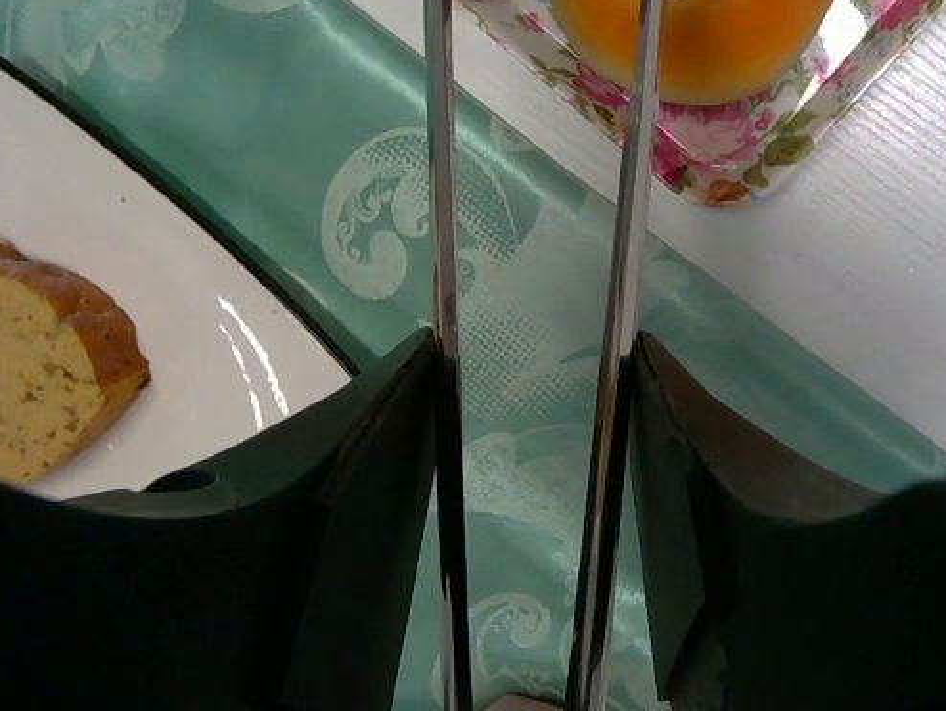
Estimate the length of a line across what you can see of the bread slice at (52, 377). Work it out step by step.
Physical size ~ 8.0 cm
Edges: (52, 265), (52, 468)
Size in pixels = 468 - 265 = 203 px
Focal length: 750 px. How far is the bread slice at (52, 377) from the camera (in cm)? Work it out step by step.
Distance = focal length * physical size / size in pixels = 750 * 8.0 / 203 = 29.6 cm
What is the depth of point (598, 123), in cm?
22.7
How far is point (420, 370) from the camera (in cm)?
12.5
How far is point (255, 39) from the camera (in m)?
0.261
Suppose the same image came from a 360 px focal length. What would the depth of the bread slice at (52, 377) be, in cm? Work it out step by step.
Distance = focal length * physical size / size in pixels = 360 * 8.0 / 203 = 14.2 cm
